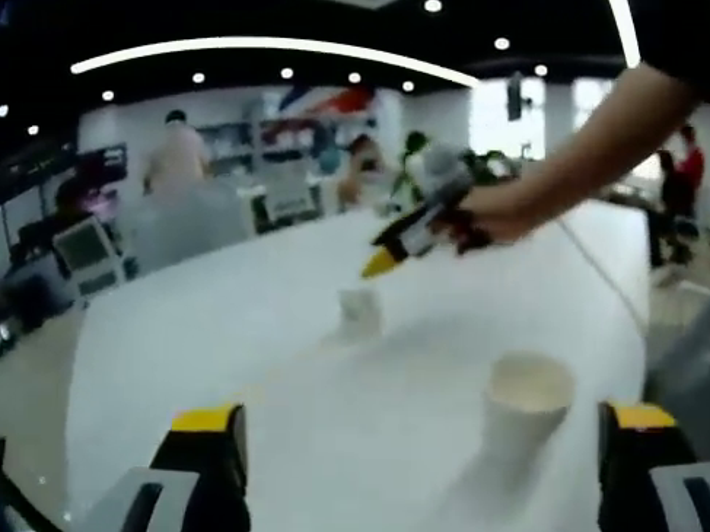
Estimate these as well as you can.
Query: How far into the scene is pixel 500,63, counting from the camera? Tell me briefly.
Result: 396 centimeters or so.
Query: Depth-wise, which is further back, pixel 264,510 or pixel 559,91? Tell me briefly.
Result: My answer is pixel 559,91.
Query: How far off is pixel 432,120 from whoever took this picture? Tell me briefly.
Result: It's 583 centimeters away.
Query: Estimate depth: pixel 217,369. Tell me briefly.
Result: Roughly 43 centimeters from the viewpoint.
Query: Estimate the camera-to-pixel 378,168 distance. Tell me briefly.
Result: Roughly 187 centimeters.
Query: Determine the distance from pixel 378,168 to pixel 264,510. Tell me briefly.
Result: 186 centimeters
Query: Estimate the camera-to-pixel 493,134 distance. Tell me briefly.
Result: About 492 centimeters.
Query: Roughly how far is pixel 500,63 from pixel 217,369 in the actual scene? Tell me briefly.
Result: I get 560 centimeters.
